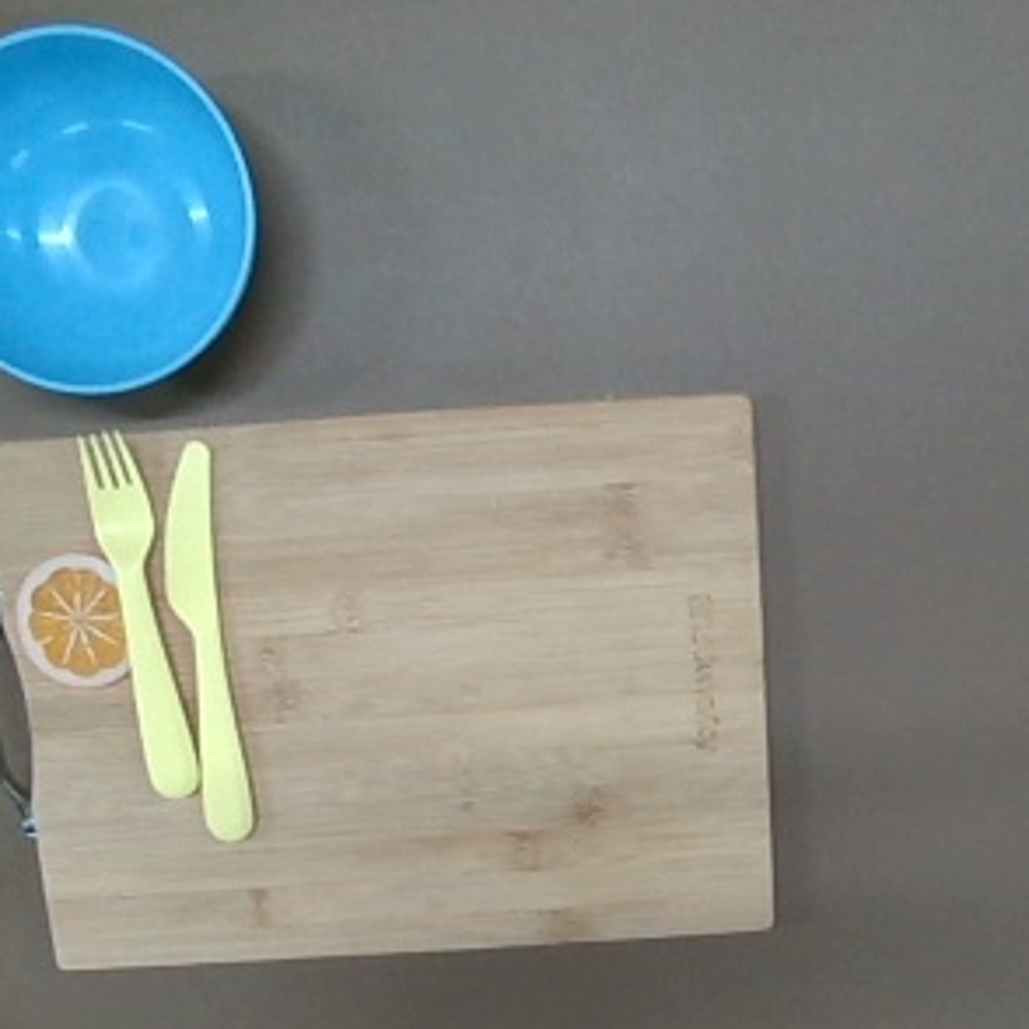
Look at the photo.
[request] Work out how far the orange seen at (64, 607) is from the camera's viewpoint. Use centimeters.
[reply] ~58.2 cm
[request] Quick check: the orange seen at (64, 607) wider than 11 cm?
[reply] no
